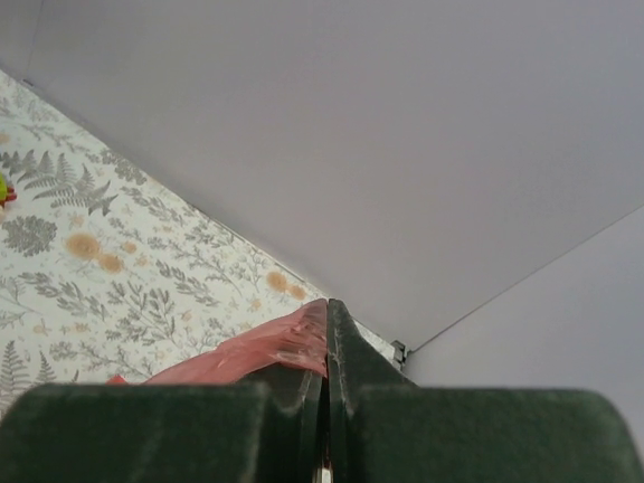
The spot at pixel (385, 216) has a depth from the camera of six hundred seventy-eight millimetres.
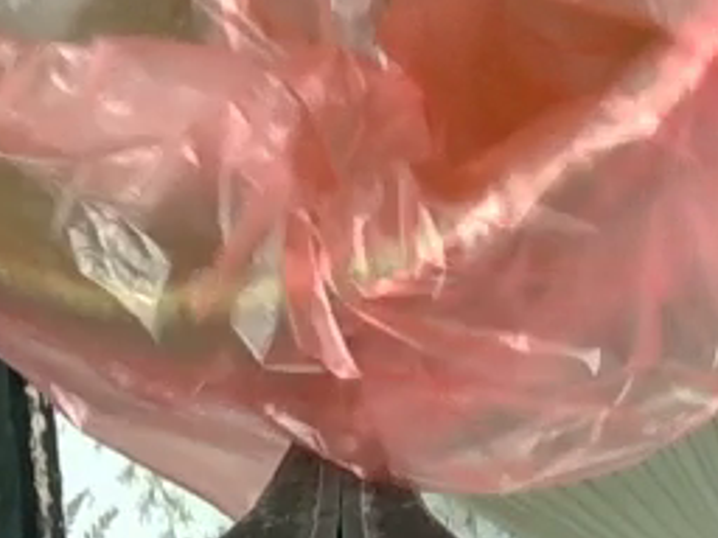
The spot at pixel (304, 424) has a depth from the camera of one hundred nineteen millimetres.
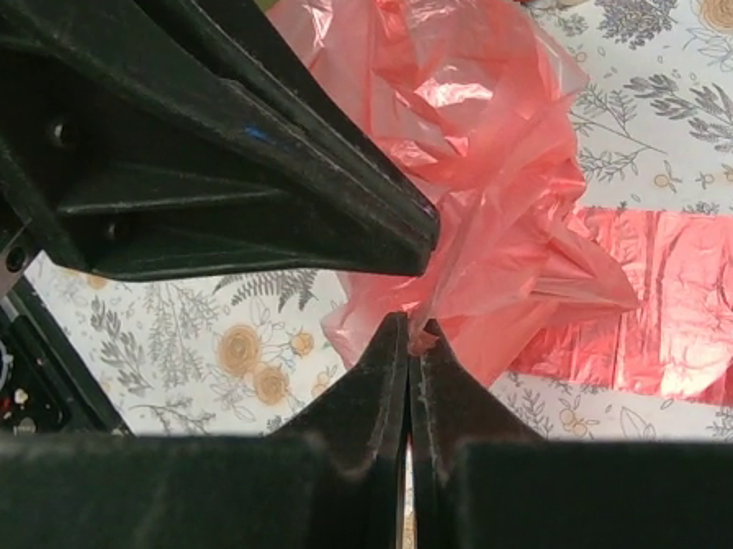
The spot at pixel (620, 100) has a depth from the camera of four hundred fourteen millimetres.
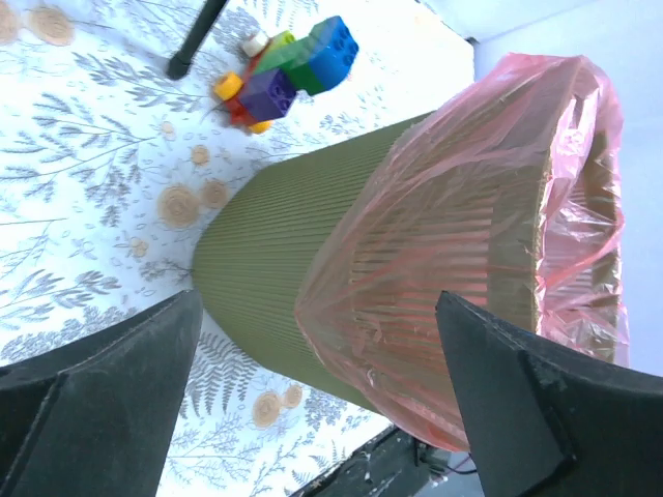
The spot at pixel (192, 450) has a depth from the camera of three hundred seventy-nine millimetres.
